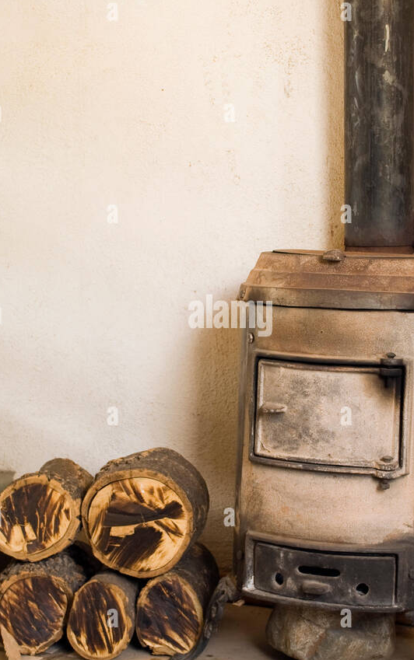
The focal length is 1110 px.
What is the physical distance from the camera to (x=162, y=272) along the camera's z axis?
328 centimetres

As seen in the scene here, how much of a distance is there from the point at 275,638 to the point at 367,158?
4.01 feet

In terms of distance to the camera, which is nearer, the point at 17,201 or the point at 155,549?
the point at 155,549

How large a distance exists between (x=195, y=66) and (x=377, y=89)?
664 millimetres

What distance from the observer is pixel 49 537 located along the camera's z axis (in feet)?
9.33

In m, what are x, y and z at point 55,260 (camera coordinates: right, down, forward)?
(-0.47, -0.22, 3.44)

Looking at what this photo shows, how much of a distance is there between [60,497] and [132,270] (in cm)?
80

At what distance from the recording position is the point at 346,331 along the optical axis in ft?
8.23

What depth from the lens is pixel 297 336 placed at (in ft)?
8.41

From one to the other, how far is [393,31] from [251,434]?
1037mm

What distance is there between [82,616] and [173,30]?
1649mm

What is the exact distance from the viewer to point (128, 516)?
9.23ft

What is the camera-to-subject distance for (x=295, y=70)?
3.06m

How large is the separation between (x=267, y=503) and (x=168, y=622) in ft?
1.51

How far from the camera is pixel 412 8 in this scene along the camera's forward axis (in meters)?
2.72

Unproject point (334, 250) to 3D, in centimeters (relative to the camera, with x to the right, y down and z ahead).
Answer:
(29, -18, 256)

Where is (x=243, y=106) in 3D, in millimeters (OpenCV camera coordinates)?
(104, -629, 3137)

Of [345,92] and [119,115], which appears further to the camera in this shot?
[119,115]

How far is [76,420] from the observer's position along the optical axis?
11.3 ft

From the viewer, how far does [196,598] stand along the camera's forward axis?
9.17 feet

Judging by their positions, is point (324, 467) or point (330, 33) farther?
point (330, 33)
